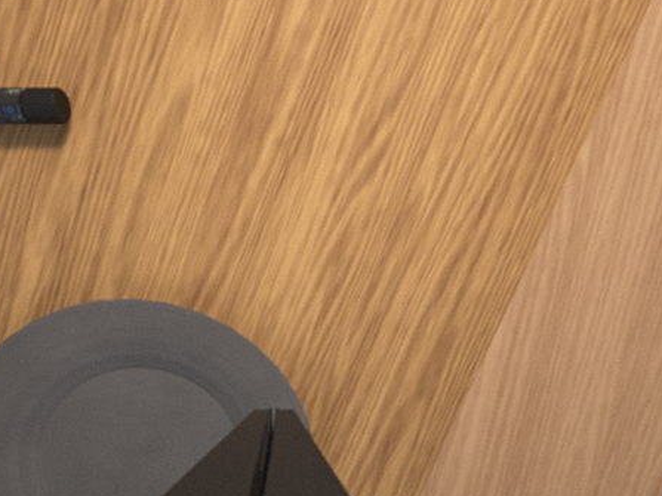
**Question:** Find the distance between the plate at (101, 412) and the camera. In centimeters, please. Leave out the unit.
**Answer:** 21.6

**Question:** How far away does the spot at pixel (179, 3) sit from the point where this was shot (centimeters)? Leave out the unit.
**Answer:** 19.2

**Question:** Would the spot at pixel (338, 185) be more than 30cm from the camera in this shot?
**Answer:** nope

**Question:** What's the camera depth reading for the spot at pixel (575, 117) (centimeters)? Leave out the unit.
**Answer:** 21.6

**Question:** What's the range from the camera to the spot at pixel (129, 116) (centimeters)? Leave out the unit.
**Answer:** 19.8

